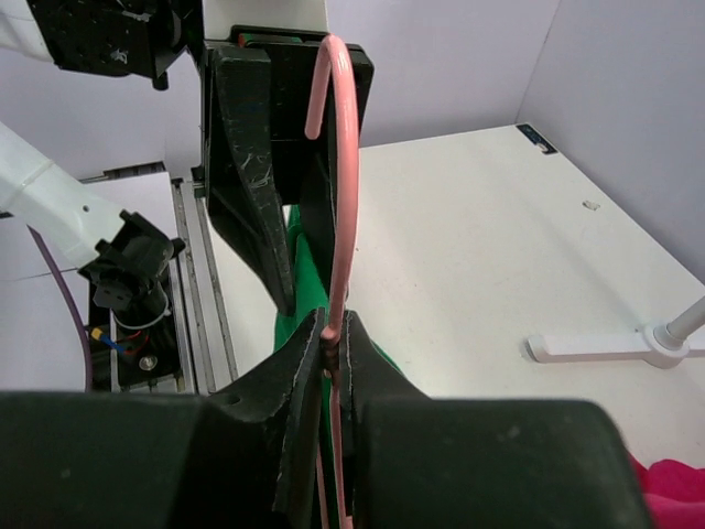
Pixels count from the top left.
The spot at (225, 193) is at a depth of 9.0 inches.
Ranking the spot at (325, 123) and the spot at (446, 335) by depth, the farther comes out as the spot at (446, 335).
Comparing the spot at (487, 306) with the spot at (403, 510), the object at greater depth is the spot at (487, 306).
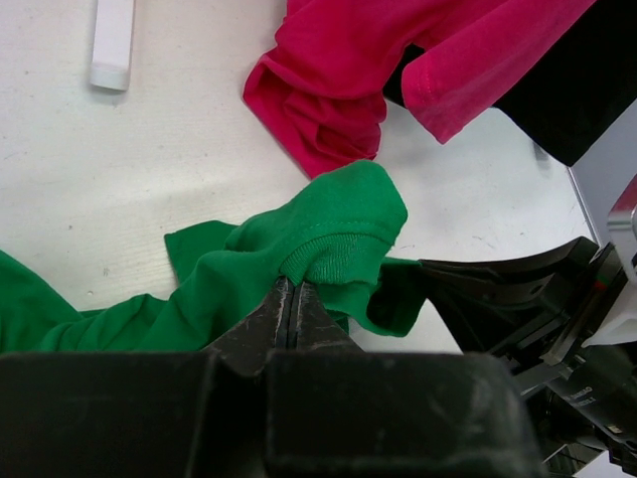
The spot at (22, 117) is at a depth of 12.5 inches.
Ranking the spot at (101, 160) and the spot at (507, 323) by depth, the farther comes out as the spot at (101, 160).
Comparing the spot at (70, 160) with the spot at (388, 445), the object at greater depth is the spot at (70, 160).
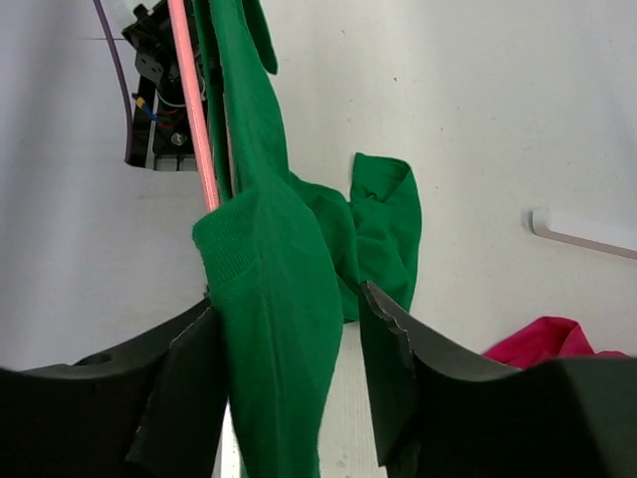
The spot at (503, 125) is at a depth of 21.9 inches.
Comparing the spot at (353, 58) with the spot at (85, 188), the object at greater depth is the spot at (353, 58).
